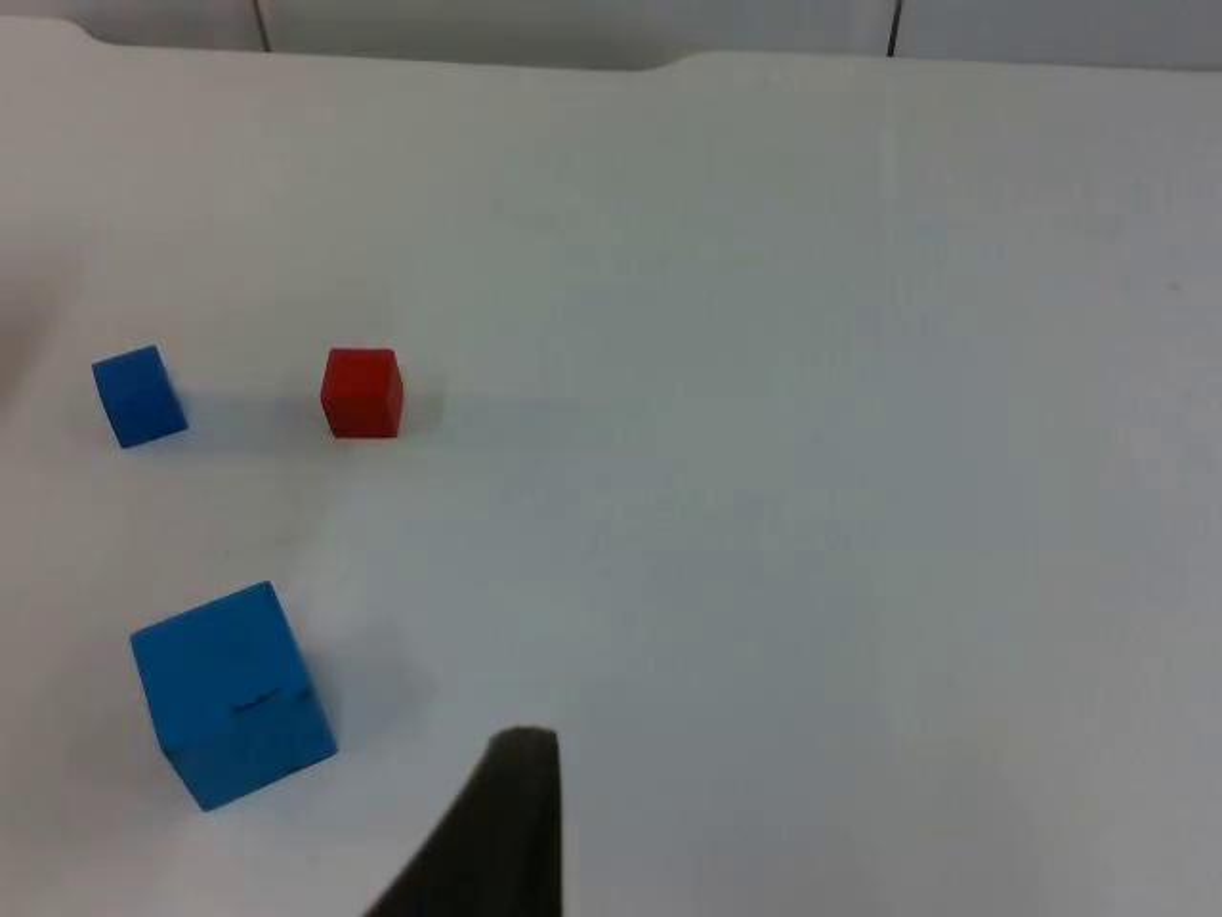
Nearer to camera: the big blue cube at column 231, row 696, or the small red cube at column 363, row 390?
big blue cube

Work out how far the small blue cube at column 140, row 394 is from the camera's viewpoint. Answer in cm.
50.5

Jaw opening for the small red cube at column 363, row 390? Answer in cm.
3.6

